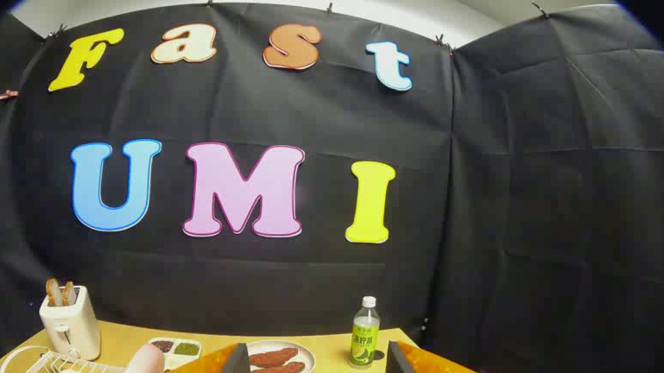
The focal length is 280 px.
Operator: Q: distance between the green bottle at (365, 333) and the divided dish at (176, 350)?
Robot: My estimate is 46.5 cm.
Operator: depth of the divided dish at (176, 350)
Robot: It's roughly 49.6 cm from the lens.
Operator: Of the spot at pixel (165, 353) and the spot at pixel (265, 269), which lies nearer to the camera?
Robot: The spot at pixel (165, 353), by the look of it.
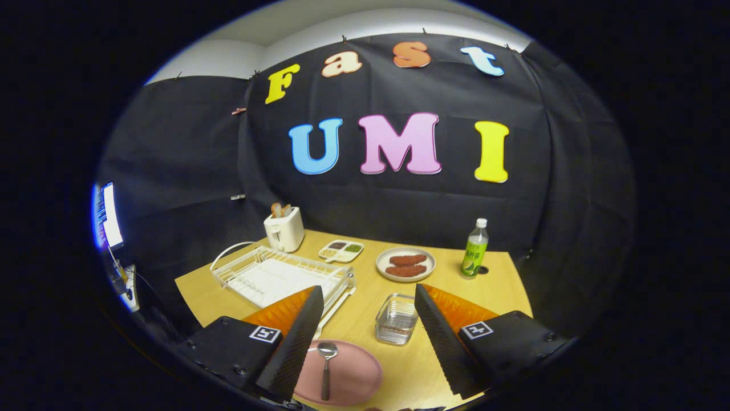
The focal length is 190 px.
Operator: Q: distance between the spot at pixel (349, 269) and the wooden table at (501, 285)?
Robot: My estimate is 45.9 cm.
Operator: depth of the white toaster at (283, 228)
Robot: It's roughly 67.2 cm from the lens.
Operator: Of the spot at pixel (365, 274) and the green bottle at (474, 250), which lies nearer to the camera?
Robot: The green bottle at (474, 250), by the look of it.
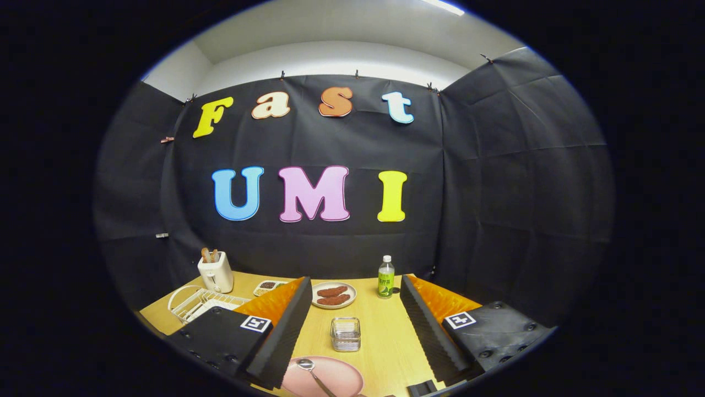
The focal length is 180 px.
Operator: Q: distance between the spot at pixel (302, 175) and the spot at pixel (221, 282)?
Robot: My estimate is 68.4 cm.
Operator: depth of the spot at pixel (302, 265)
Robot: It's roughly 84.4 cm from the lens.
